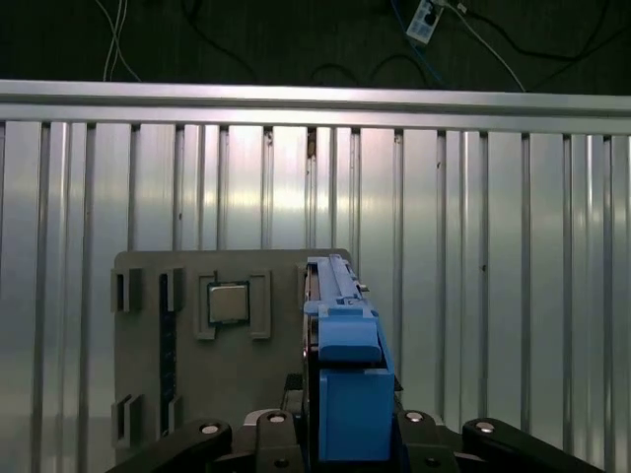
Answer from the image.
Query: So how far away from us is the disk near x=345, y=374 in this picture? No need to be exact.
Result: It's about 11 cm away.
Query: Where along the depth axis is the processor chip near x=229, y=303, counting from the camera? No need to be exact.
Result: 33 cm.
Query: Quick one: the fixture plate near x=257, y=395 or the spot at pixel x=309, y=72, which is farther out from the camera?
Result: The farther one is the spot at pixel x=309, y=72.
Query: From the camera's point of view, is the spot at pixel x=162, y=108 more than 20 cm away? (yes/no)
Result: Yes
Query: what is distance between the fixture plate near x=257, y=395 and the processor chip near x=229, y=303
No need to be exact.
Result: That's roughly 9 cm.
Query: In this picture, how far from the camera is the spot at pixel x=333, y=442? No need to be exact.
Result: It's 11 cm away.
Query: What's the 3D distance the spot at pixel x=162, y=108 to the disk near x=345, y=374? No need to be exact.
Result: 33 cm or so.
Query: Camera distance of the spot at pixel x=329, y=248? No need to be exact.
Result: I'd estimate 36 cm.
